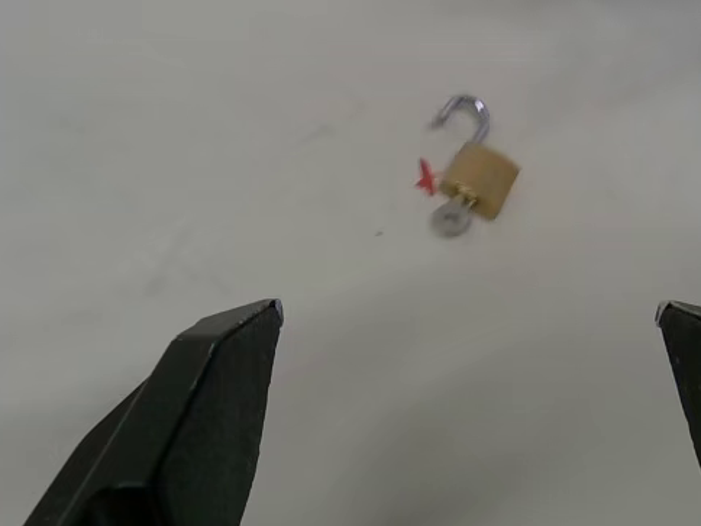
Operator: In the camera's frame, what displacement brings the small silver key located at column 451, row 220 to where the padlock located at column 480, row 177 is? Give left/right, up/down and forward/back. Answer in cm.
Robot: 1.1 cm to the right; 1.7 cm up; 0.7 cm forward
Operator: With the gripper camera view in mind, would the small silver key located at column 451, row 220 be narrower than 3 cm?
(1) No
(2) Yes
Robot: 2
